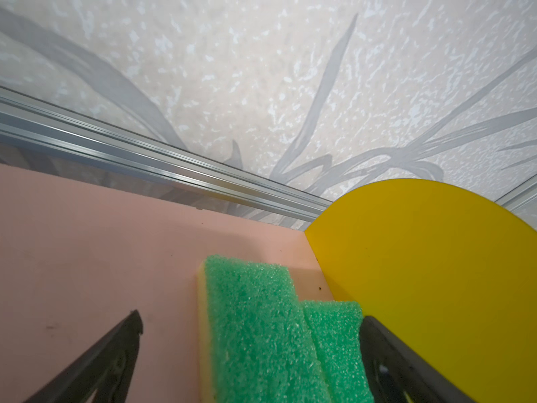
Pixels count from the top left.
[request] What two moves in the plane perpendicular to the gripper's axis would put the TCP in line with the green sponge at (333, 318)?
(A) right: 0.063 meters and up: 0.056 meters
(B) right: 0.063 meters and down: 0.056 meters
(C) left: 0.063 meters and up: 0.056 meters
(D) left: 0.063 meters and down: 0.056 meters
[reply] (B) right: 0.063 meters and down: 0.056 meters
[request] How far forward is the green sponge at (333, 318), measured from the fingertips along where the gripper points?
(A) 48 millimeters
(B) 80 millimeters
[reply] (A) 48 millimeters
